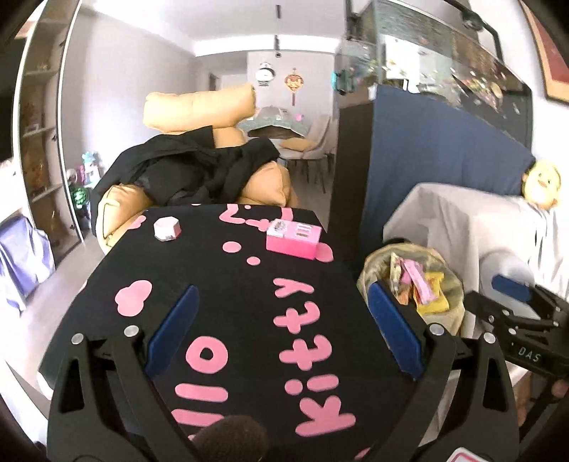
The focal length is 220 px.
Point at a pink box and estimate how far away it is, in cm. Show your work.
Position in the image: (291, 238)
Opposite edges: (266, 232), (317, 243)
Size in pixels = √((317 − 266)² + (243 − 232)²) = 52 px
True size ≈ 10.7 cm
Depth = focal length × true size / size in pixels = 220 × 10.7 / 52 = 45.3 cm
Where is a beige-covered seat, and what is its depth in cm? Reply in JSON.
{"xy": [174, 114], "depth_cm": 94.8}
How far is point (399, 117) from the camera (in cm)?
48.4
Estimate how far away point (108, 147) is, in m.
1.76
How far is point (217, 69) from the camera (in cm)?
411.0
